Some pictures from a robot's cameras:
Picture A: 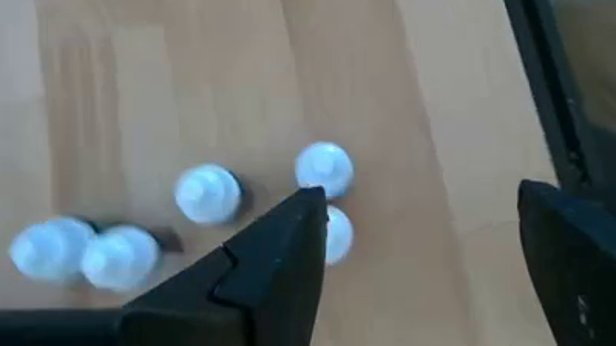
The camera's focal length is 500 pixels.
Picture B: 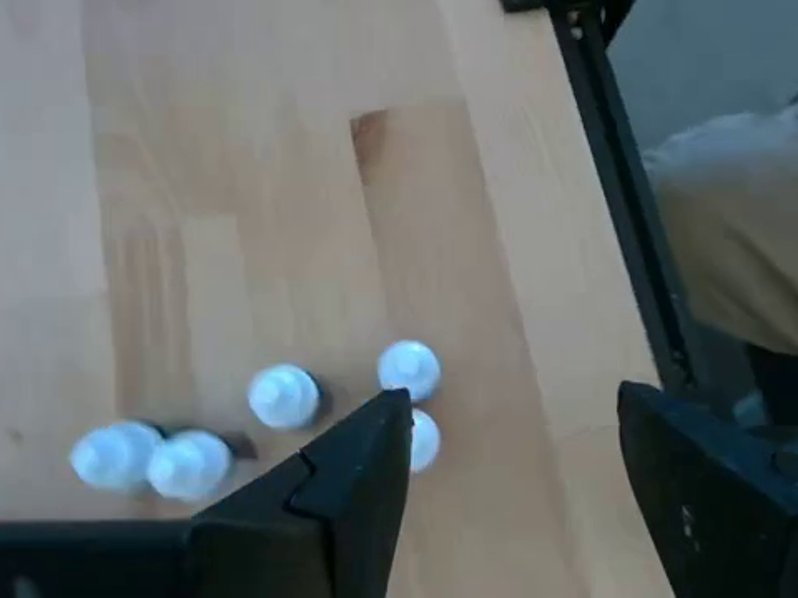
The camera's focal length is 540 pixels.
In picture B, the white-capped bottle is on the left.
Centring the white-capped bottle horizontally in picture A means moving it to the right.
